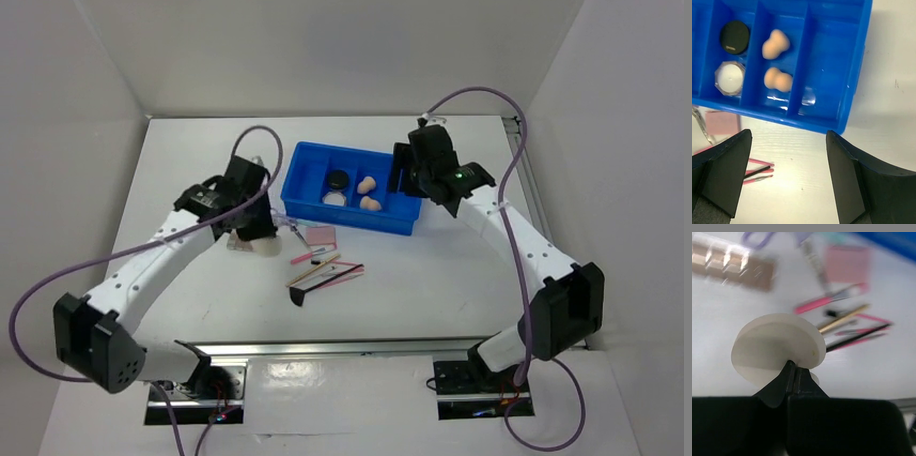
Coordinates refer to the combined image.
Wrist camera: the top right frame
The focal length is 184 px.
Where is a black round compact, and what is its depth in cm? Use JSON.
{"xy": [734, 37], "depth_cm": 33.5}
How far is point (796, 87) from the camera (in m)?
0.314
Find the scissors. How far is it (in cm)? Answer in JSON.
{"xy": [702, 126], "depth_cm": 39.4}
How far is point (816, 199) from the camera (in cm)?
35.1
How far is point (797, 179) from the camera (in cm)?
35.7
